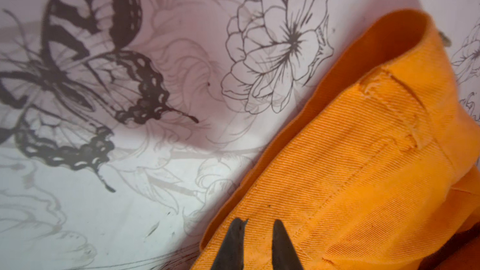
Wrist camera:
Q1. Give the horizontal offset in the image from the fingertips to the ribbed orange waistband cloth at [368, 178]. Report lengths in inches. Reply in plain English.
A1. 2.5in right or so.

Q2. What is the distance between the camera and the ribbed orange waistband cloth at [368, 178]? Report lengths in inches. Reply in plain English.
A2. 5.0in, roughly.

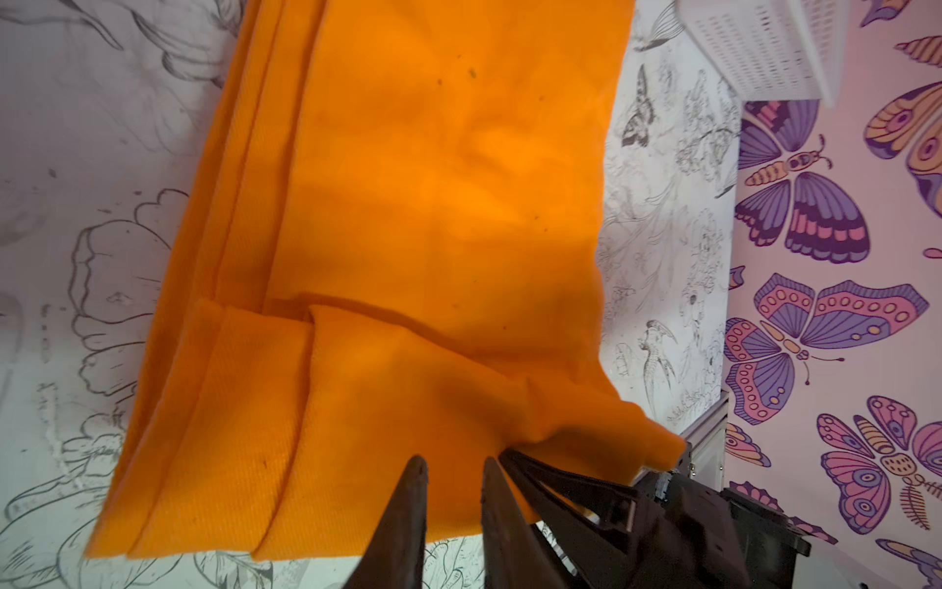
Q3. Give the horizontal offset in the image from the fingertips to the ribbed orange waistband cloth at [378, 320]. Report lengths in inches. Reply in plain English.
A3. 1.5in left or so.

Q4. What is the distance between the camera and the ribbed orange waistband cloth at [378, 320]? Report lengths in inches. Reply in plain English.
A4. 6.2in, roughly.

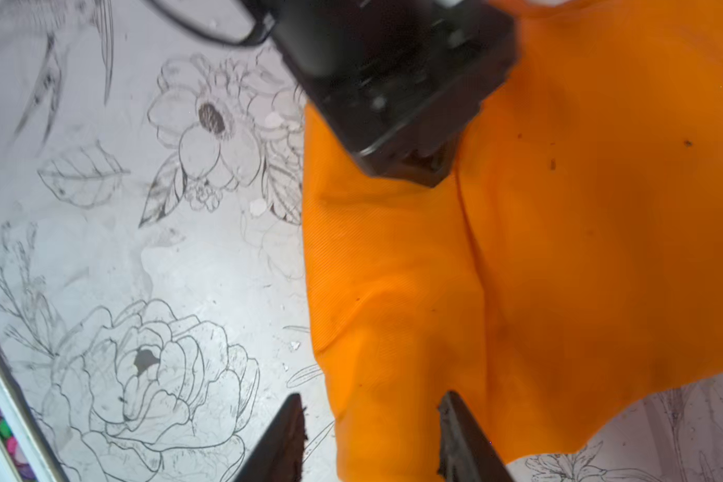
Q5. Give the horizontal offset in the image from the fingertips to the ribbed orange waistband cloth at [625, 254]. Report lengths in inches. Reply in plain English.
A5. 6.1in right or so.

Q6. What is the distance between the camera and the ribbed orange waistband cloth at [625, 254]? Report lengths in inches. Reply in plain English.
A6. 8.5in, roughly.

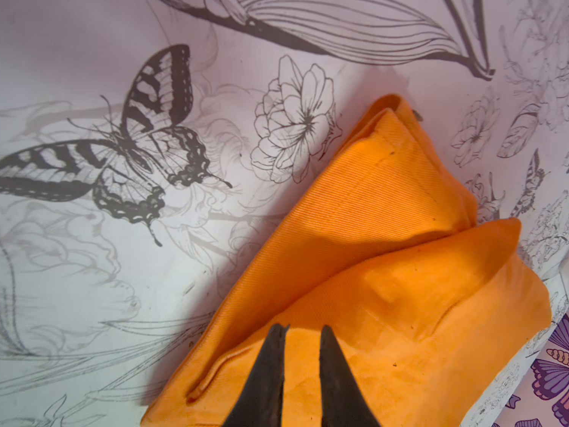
Q7. Give the horizontal offset in the image from the fingertips to the ribbed orange waistband cloth at [380, 262]. Report lengths in inches. Reply in plain English.
A7. 2.0in right or so.

Q8. What is the distance between the camera and the ribbed orange waistband cloth at [380, 262]? Report lengths in inches. Reply in plain English.
A8. 6.8in, roughly.

